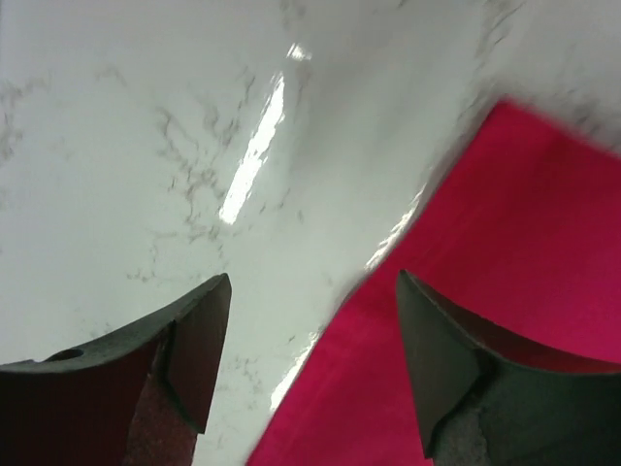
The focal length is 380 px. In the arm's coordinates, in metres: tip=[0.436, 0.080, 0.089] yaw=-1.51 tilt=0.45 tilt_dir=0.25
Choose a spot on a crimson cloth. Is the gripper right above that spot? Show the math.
Crimson cloth: pixel (516, 238)
Going straight down, the gripper lands at: (323, 216)
Gap right in the picture ≈ 0.105 m
Gap up in the picture ≈ -0.008 m
Picture right, in the arm's axes = (cos(yaw), sin(yaw)) = (cos(-1.51), sin(-1.51)) = (0.061, -0.998)
Picture up, in the arm's axes = (-sin(yaw), cos(yaw)) = (0.998, 0.061)
Move = gap right × picture right + gap up × picture up = 0.105 × (0.061, -0.998) + (-0.008) × (0.998, 0.061) = (-0.002, -0.105) m
New position = tip + move = (0.436, 0.080) + (-0.002, -0.105) = (0.434, -0.025) m
Distance to move = √((-0.002)² + (-0.105)²) = 0.105 m
Lined up (within 0.02 m)? 0.105 ≥ 0.02, so no
